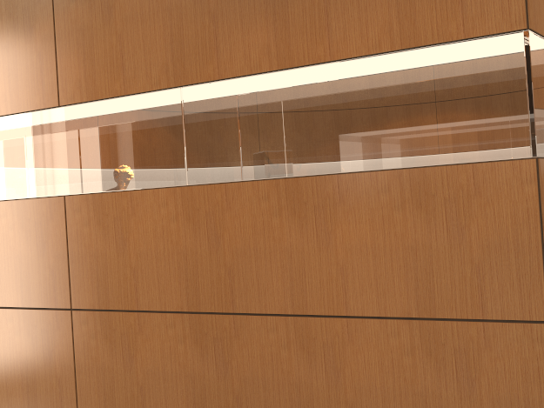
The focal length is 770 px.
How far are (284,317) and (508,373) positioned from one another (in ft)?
2.85

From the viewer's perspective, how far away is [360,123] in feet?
8.87

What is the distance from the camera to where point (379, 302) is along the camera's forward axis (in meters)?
2.69

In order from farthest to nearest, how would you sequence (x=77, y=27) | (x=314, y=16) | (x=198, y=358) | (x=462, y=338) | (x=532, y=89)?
(x=77, y=27) > (x=198, y=358) > (x=314, y=16) > (x=462, y=338) > (x=532, y=89)

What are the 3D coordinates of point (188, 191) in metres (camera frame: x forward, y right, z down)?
(3.16, -0.34, -0.05)

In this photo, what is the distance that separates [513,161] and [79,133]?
6.46 ft

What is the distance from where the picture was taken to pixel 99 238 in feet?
11.3

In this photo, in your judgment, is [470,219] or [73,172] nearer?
[470,219]

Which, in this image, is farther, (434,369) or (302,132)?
(302,132)

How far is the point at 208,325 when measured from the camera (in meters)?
3.13

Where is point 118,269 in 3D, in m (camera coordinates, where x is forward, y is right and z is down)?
(3.40, -0.66, 0.28)

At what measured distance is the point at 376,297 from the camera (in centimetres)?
269

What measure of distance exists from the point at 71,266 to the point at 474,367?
6.25ft

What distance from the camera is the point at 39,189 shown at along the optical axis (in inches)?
145

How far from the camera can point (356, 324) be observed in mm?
2743

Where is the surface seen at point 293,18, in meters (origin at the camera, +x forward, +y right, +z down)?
(2.84, 0.08, -0.68)

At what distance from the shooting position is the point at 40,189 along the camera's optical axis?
3667 millimetres

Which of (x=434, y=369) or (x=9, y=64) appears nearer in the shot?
(x=434, y=369)

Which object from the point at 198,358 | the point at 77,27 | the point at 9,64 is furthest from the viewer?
the point at 9,64

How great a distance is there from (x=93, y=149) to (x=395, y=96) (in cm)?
147

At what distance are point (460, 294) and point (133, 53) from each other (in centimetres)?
171

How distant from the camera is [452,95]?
2.51 m

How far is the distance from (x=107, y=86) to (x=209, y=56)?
0.57 metres
